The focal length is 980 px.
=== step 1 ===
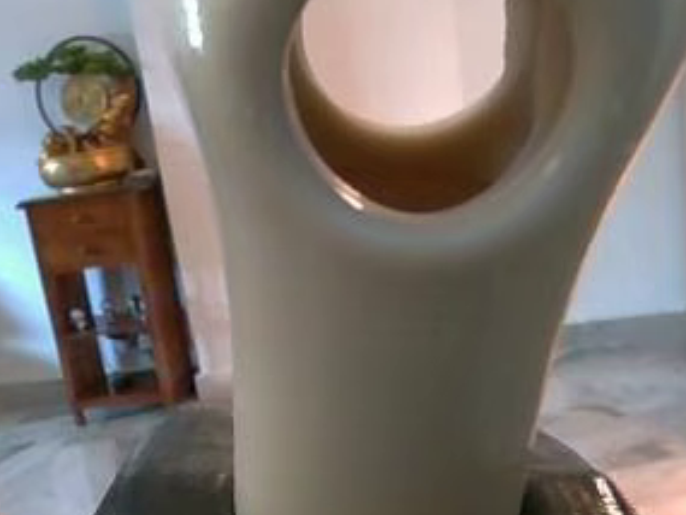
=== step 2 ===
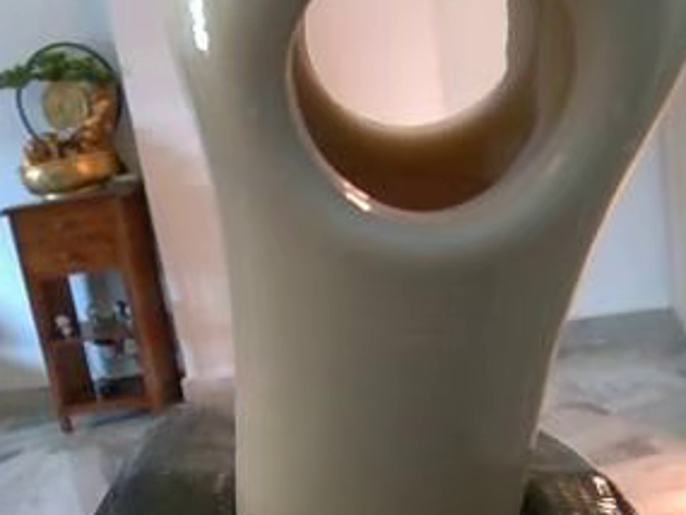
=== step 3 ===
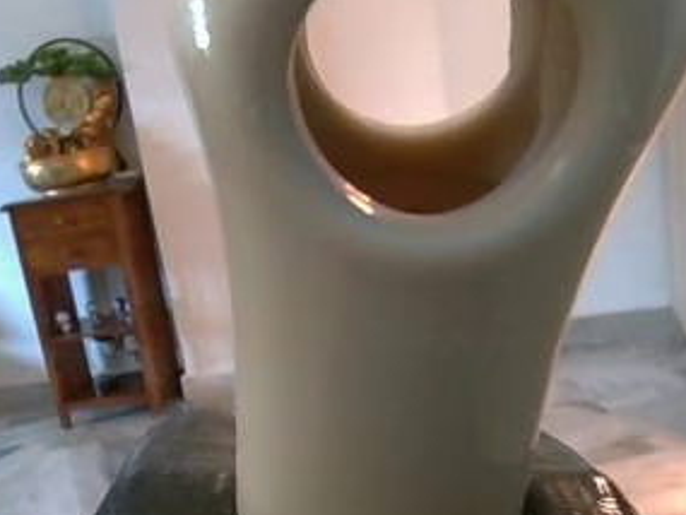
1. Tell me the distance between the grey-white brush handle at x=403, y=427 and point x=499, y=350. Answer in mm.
7
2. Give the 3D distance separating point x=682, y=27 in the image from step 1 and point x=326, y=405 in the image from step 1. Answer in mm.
40
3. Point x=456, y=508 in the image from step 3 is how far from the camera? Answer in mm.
62
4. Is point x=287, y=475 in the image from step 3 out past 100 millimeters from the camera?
no
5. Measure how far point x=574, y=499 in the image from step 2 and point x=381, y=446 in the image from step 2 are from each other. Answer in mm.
22
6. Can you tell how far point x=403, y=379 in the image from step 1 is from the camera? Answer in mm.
59
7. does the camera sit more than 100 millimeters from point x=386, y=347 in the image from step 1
no
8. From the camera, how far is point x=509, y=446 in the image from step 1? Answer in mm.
61
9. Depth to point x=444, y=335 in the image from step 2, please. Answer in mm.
60
